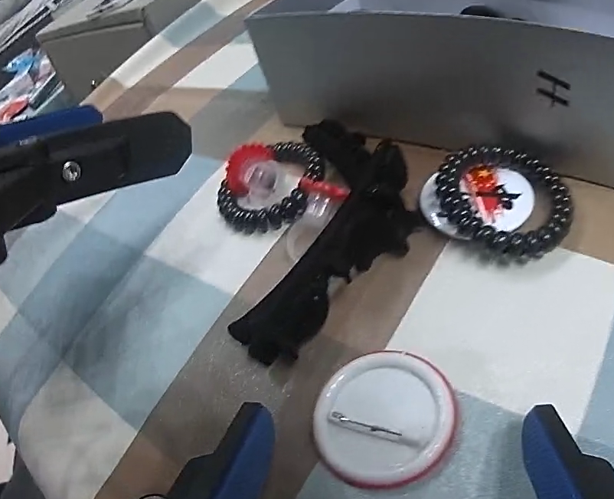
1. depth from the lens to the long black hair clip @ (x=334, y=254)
15.3 centimeters
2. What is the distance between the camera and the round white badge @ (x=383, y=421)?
12.7 centimeters
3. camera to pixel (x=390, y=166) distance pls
16.6 centimeters
